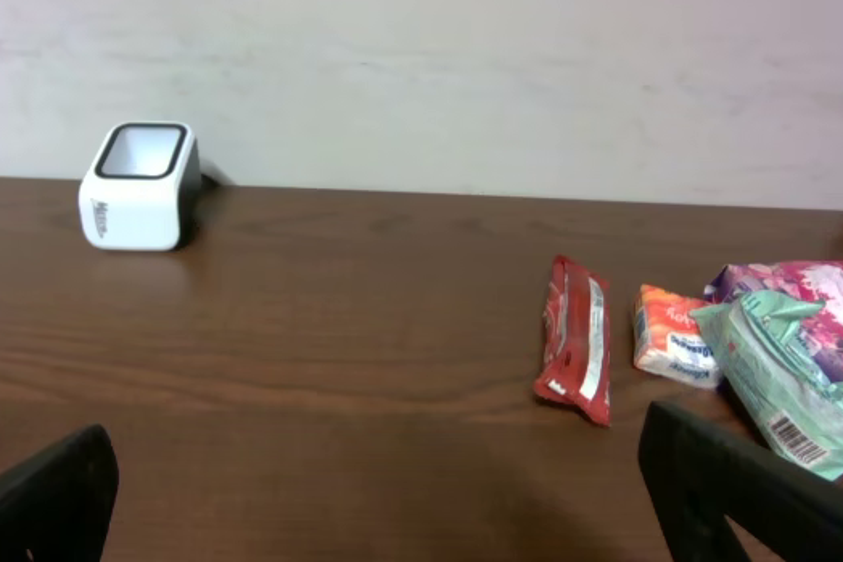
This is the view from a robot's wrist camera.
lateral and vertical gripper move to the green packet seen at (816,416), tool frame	24 centimetres to the right and 11 centimetres down.
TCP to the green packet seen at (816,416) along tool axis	15 centimetres.
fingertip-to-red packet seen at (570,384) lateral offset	13 centimetres to the right.
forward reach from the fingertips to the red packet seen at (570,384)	19 centimetres.
